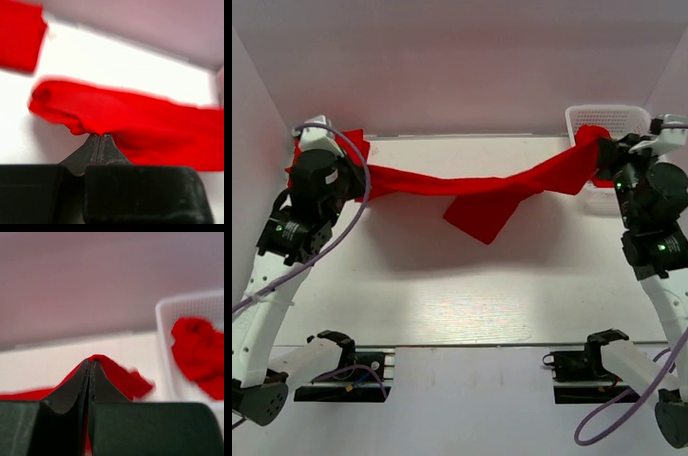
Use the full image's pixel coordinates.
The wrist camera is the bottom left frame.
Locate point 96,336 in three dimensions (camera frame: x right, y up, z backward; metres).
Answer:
(-0.056, 0.027, -0.747)

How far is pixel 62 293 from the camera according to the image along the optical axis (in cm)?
62.4

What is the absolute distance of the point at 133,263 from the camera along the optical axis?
1.832 feet

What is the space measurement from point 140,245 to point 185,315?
25.5cm

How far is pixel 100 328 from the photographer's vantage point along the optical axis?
0.726 metres

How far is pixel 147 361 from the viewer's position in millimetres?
631

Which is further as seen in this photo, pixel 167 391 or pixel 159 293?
pixel 159 293

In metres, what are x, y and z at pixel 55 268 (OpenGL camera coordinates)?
(-0.157, 0.207, -0.569)

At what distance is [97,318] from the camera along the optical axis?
69.6 centimetres

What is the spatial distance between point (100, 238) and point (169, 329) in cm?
32.0

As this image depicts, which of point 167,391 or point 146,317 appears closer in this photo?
point 167,391

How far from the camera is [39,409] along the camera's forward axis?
3.4 cm

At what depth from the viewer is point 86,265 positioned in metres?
0.561

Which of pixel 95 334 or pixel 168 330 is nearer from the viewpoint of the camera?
pixel 168 330

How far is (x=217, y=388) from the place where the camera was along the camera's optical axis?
0.517 m

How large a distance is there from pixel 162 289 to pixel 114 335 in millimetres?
224

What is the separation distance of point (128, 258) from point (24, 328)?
43.2 cm
